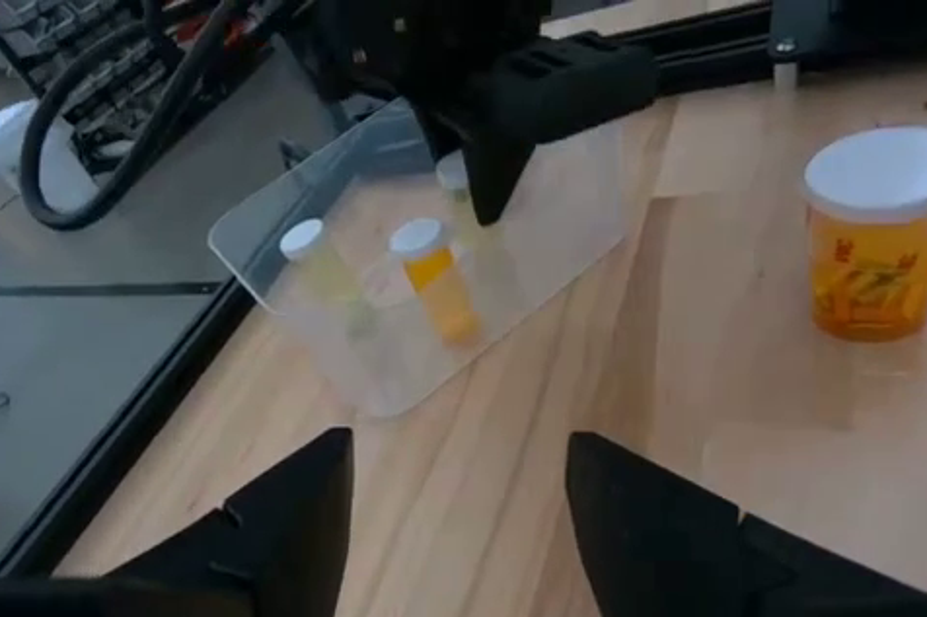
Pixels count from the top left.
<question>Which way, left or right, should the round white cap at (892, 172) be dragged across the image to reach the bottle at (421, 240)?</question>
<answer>left</answer>
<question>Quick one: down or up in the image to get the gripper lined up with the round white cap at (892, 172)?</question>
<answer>up</answer>
